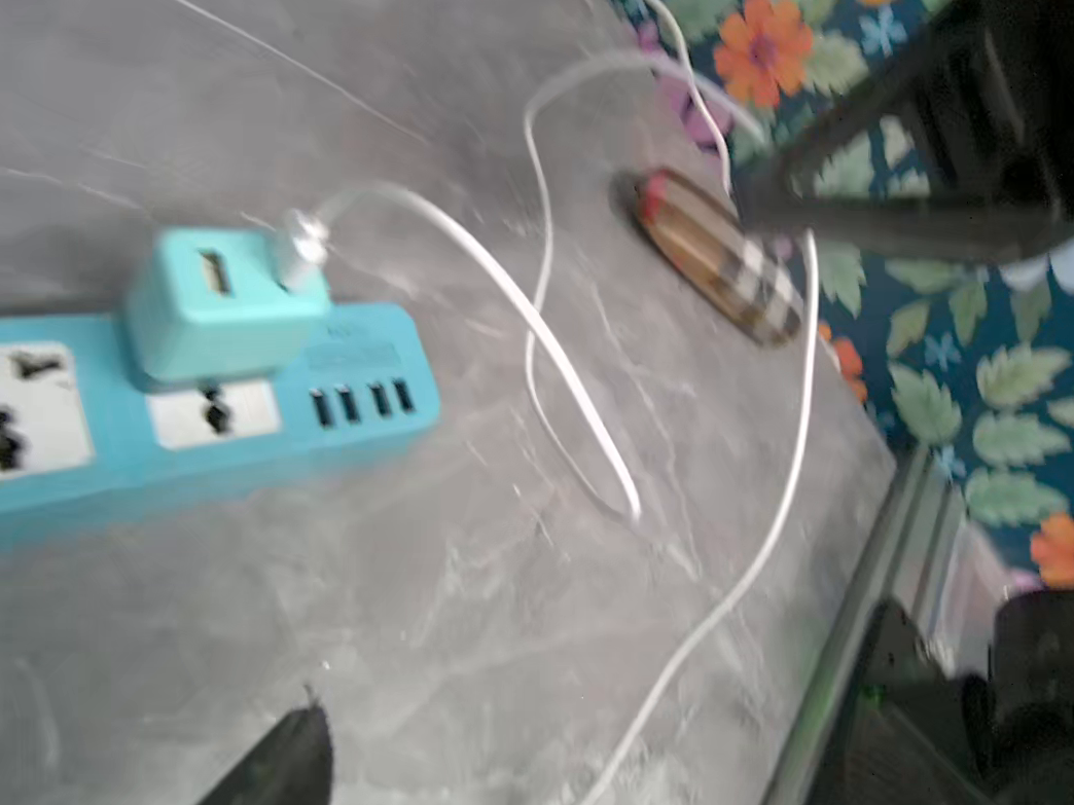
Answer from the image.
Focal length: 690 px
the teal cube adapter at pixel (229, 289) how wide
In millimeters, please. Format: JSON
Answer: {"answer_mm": 54}
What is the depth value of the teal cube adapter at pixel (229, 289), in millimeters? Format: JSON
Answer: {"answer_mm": 179}
